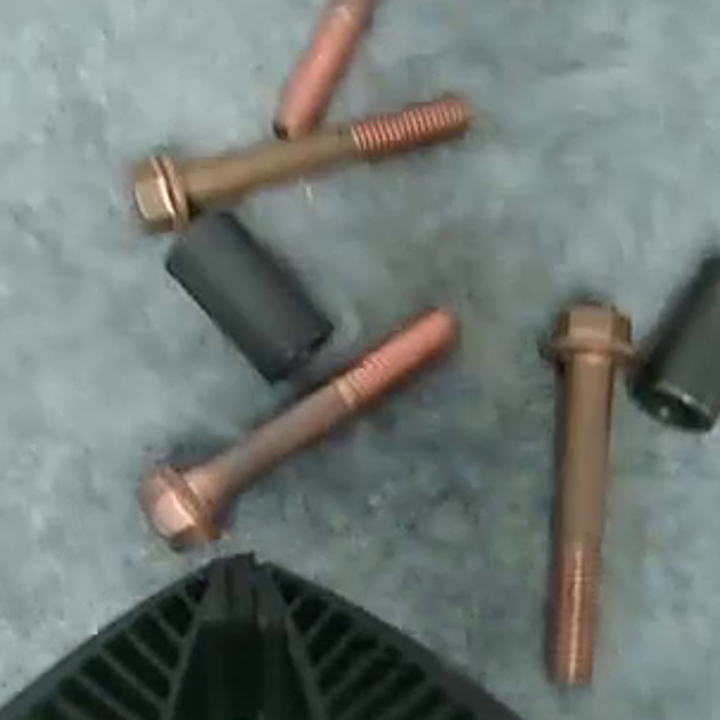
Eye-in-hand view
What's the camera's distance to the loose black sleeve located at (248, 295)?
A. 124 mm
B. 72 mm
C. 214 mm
C
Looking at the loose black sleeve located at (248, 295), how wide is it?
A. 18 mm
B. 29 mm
A
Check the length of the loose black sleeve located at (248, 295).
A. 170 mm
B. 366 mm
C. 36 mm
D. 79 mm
C
